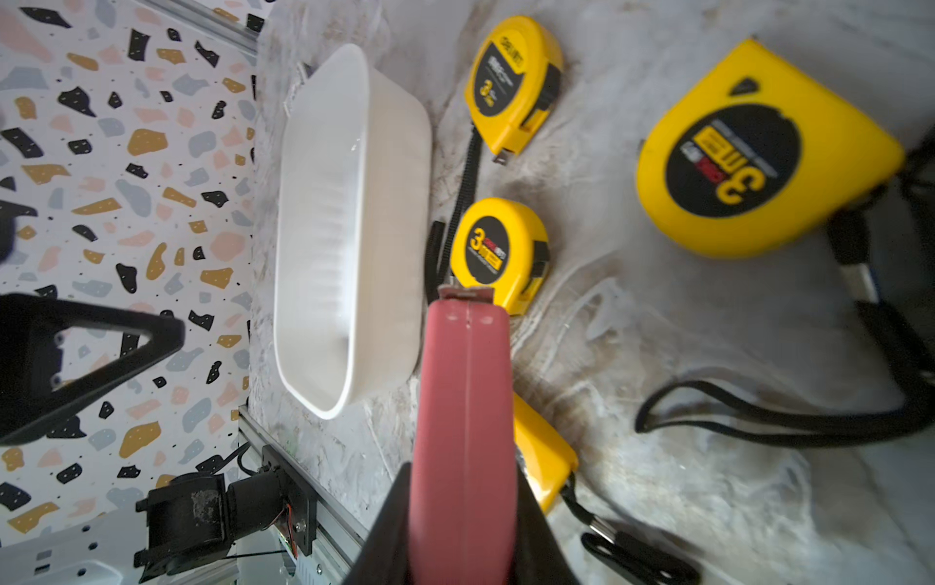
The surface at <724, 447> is 0.0 inches above the tabletop.
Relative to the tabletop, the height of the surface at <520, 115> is 0.9 inches.
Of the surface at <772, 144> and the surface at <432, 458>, the surface at <772, 144> is lower.
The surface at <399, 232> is 1.3 inches above the tabletop.
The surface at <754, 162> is 1.0 inches above the tabletop.
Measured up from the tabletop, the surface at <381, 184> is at 2.1 inches.
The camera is 6.4 inches above the tabletop.
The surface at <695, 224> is 1.1 inches above the tabletop.
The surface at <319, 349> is 1.2 inches above the tabletop.
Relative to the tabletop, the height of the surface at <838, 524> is 0.0 inches.
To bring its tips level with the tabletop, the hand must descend 3.7 inches.
